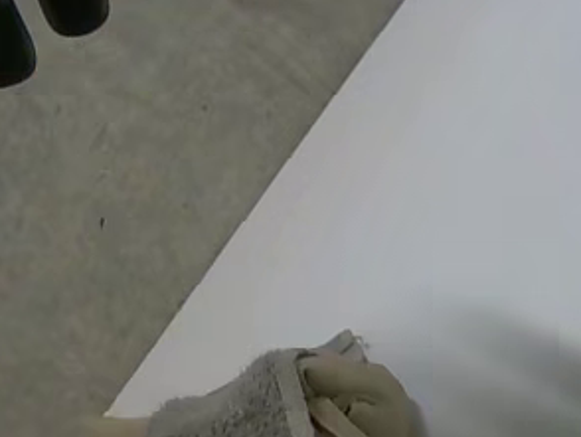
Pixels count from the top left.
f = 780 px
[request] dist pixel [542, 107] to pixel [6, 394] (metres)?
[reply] Just about 0.485 metres.
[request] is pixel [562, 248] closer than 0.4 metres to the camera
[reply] Yes.
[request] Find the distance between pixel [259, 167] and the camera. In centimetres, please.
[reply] I'd say 69.7 centimetres.
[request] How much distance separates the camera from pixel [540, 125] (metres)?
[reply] 0.401 metres or so.
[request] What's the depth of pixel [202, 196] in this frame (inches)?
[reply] Maybe 26.9 inches.
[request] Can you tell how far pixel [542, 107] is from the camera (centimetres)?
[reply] Maybe 41.0 centimetres.
